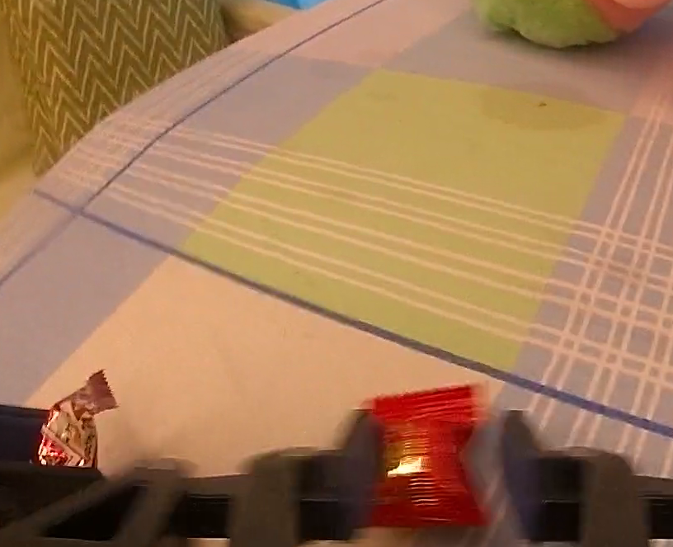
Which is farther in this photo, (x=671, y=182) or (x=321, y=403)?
(x=671, y=182)

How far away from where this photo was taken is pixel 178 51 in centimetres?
102.7

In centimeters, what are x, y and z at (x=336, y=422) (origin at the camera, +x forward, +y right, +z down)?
(18.3, -0.1, 4.5)

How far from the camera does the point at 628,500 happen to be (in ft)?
0.246

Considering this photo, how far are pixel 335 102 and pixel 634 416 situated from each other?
0.236 m

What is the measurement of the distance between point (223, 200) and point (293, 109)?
0.274ft

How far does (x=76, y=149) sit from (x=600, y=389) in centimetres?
32.0

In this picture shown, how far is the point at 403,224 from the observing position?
24.5 centimetres

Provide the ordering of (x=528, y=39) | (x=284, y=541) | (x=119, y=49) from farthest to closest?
(x=119, y=49), (x=528, y=39), (x=284, y=541)

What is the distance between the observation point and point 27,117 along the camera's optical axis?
3.426 ft

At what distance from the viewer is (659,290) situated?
19.6 cm

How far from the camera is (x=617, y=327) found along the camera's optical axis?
188 millimetres

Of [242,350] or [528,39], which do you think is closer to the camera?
[242,350]

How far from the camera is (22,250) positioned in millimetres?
284

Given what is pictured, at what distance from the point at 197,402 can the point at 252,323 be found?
37mm

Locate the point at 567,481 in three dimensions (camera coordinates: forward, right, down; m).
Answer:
(0.092, 0.037, 0.034)

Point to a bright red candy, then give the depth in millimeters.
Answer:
[430, 467], 136 millimeters

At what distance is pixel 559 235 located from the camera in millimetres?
225
